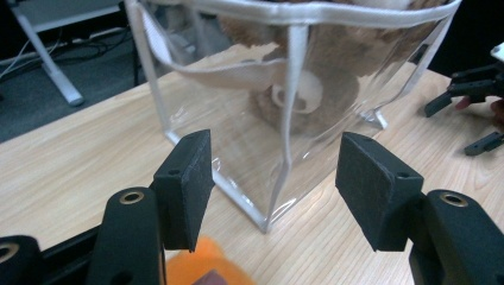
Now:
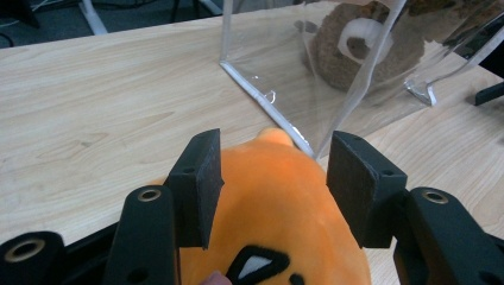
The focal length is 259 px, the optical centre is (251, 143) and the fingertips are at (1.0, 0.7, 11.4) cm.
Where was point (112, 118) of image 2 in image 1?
[54, 228]
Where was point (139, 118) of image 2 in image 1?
[82, 220]
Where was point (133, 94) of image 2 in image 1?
[75, 193]
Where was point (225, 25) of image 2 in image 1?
[154, 92]
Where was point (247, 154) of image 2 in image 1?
out of view
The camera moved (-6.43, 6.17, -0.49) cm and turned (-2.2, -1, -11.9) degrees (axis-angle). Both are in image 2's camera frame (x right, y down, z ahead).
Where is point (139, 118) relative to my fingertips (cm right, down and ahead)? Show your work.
Same point in image 1: (82, 220)
Lens distortion: small
With the camera's turn undone = (82, 220) rotated by (2.2, 1, 11.9) degrees = (79, 173)
Disparity in x = 79 - 139 = -60 px
Pixels from centre = 79 - 251 = -172 px
Depth = (focal length * move right - pixels from centre * move ahead) / disparity = (259 * (-6.43) - (-172) * (-0.49)) / (-60) = (-1665.37 - 84.28) / (-60) = -1749.65 / (-60) = 29.2 cm
Right of the camera = (x - centre x) * depth / focal length = (139 - 251) * 29.2 / 259 = -12.6 cm
Down from the camera = (y - centre y) * depth / focal length = (118 - 143) * 29.2 / 259 = -2.8 cm
Offset = (right, down, depth) - fingertips = (-12.6, -2.8, 29.2) - (1.0, 0.7, 11.4) = (-13.6, -3.5, 17.8) cm
Would the fingertips close on that exact spot? no
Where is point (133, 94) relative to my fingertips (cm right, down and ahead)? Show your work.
Same point in image 1: (75, 193)
Lens distortion: small
With the camera's turn undone = (75, 193) rotated by (2.2, 1, 11.9) degrees = (77, 146)
Disparity in x = 77 - 133 = -56 px
Pixels from centre = 77 - 251 = -174 px
Depth = (focal length * move right - pixels from centre * move ahead) / disparity = (259 * (-6.43) - (-174) * (-0.49)) / (-56) = (-1665.37 - 85.26) / (-56) = -1750.63 / (-56) = 31.3 cm
Right of the camera = (x - centre x) * depth / focal length = (133 - 251) * 31.3 / 259 = -14.3 cm
Down from the camera = (y - centre y) * depth / focal length = (94 - 143) * 31.3 / 259 = -5.9 cm
Offset = (right, down, depth) - fingertips = (-14.3, -5.9, 31.3) - (1.0, 0.7, 11.4) = (-15.3, -6.6, 19.9) cm
Would the fingertips close on that exact spot? no
